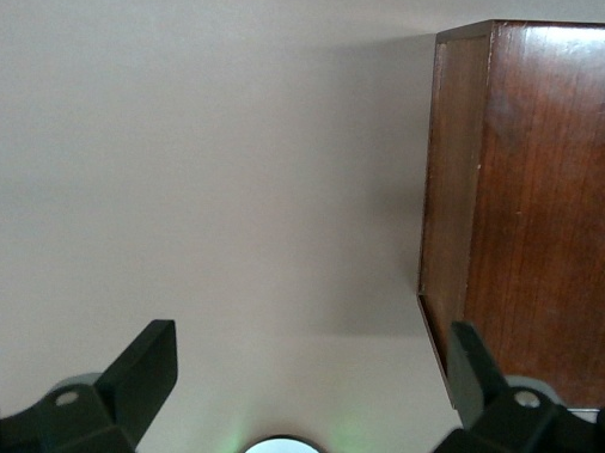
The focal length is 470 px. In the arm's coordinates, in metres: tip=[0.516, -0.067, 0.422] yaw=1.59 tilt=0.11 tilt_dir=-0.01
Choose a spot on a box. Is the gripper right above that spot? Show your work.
Box: at (576, 202)
Where the gripper would land: (333, 153)
Gap right in the image ≈ 0.204 m
Gap up in the image ≈ -0.012 m
Image right, in the arm's axes = (cos(yaw), sin(yaw)) = (cos(1.59), sin(1.59)) = (-0.019, 1.000)
Image up, in the arm's axes = (-sin(yaw), cos(yaw)) = (-1.000, -0.019)
Move = gap right * image right + gap up * image up = 0.204 * (-0.019, 1.000) + (-0.012) * (-1.000, -0.019) = (0.008, 0.204) m
Target = tip + move = (0.516, -0.067) + (0.008, 0.204) = (0.524, 0.137) m
Distance to move = sqrt(0.008^2 + 0.204^2) = 0.204 m
Lined up (within 0.02 m)? 0.204 >= 0.02, so no
